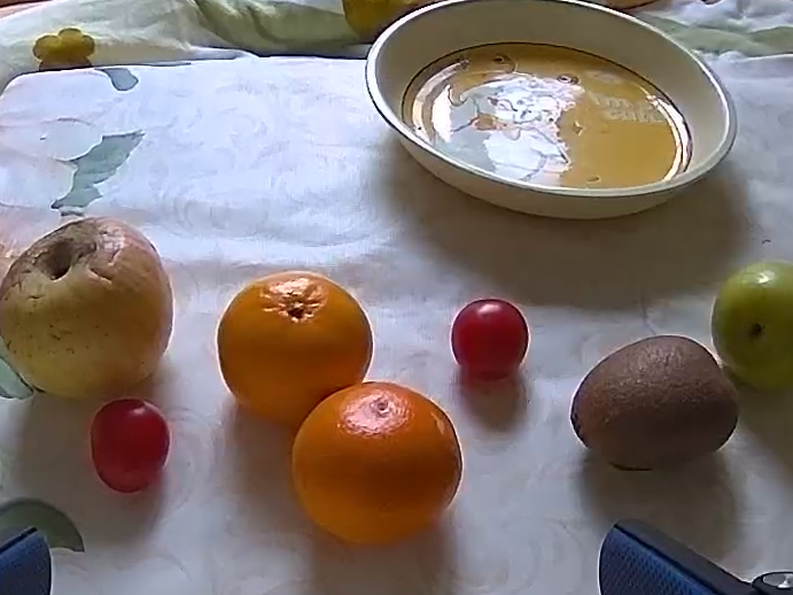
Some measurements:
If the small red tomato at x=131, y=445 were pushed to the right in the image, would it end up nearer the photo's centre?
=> yes
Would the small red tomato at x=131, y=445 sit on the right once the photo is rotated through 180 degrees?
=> yes
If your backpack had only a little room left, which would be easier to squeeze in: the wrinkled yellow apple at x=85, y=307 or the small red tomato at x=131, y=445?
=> the small red tomato
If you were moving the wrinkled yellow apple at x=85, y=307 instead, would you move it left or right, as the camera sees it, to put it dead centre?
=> right
